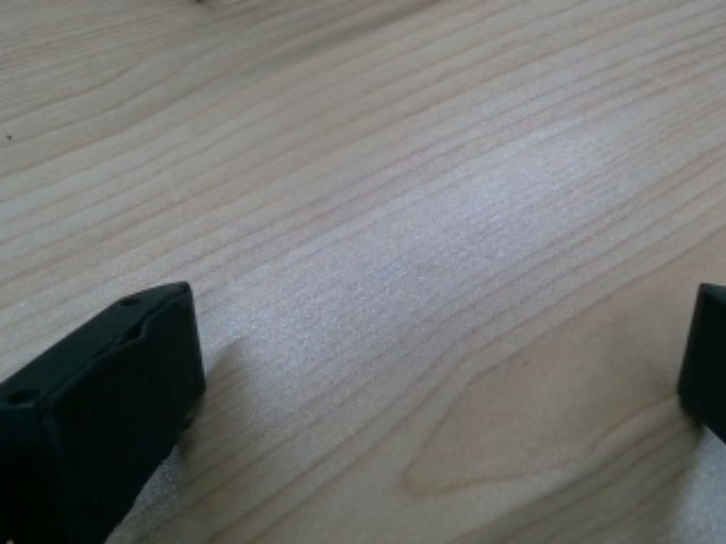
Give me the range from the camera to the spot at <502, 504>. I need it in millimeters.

About 86 millimeters

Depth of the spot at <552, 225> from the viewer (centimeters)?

About 11.1 centimeters

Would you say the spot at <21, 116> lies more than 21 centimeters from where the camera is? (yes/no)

No

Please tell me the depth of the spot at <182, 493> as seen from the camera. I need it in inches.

About 3.6 inches

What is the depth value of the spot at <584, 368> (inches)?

About 3.8 inches

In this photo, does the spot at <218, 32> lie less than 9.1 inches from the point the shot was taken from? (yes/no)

Yes

